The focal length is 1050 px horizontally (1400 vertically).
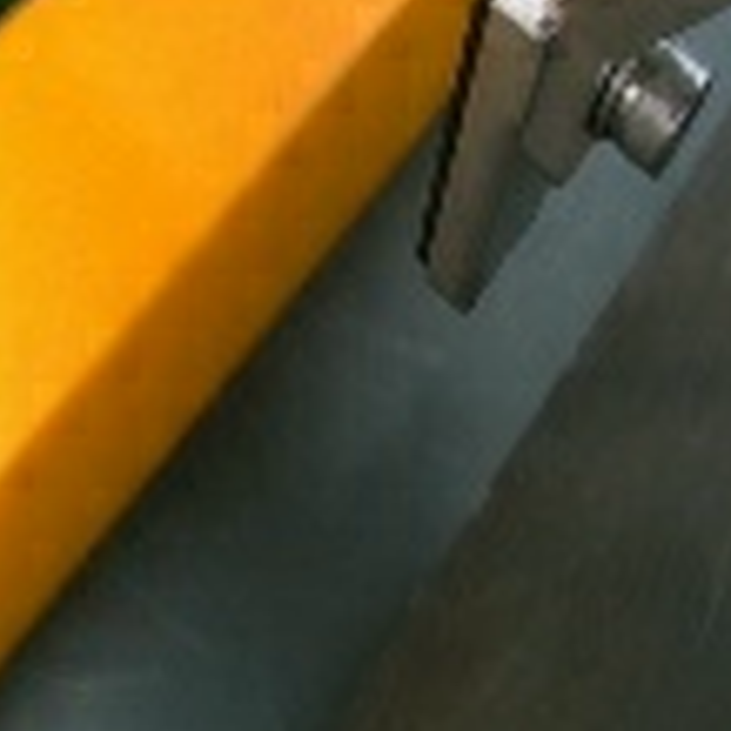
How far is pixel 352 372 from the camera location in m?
0.163

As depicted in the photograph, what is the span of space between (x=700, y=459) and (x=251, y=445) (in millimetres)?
61

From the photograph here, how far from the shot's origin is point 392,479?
158 millimetres

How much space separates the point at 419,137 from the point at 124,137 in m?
0.066

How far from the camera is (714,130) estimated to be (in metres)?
0.192

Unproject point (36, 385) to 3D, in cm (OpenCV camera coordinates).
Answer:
(-3.7, 0.2, 11.5)

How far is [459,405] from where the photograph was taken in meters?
0.164

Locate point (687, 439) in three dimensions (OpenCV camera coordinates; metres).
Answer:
(0.038, 0.006, 0.136)

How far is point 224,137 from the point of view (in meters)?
0.131

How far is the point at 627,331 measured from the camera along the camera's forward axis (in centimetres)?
15.7

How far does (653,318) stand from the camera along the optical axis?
15.6 centimetres

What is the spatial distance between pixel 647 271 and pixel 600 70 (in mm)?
62

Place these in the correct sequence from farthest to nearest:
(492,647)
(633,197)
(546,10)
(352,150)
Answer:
(633,197), (352,150), (492,647), (546,10)

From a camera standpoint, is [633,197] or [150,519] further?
[633,197]

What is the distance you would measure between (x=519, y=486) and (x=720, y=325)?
0.099 feet

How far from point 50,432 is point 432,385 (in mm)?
67

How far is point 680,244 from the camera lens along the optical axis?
0.164 meters

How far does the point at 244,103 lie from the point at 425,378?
4.8cm

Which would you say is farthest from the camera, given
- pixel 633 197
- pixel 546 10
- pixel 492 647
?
pixel 633 197

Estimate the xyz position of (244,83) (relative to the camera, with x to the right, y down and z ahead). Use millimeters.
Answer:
(-16, -28, 135)

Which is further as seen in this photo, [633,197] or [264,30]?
[633,197]

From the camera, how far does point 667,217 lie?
0.171 meters
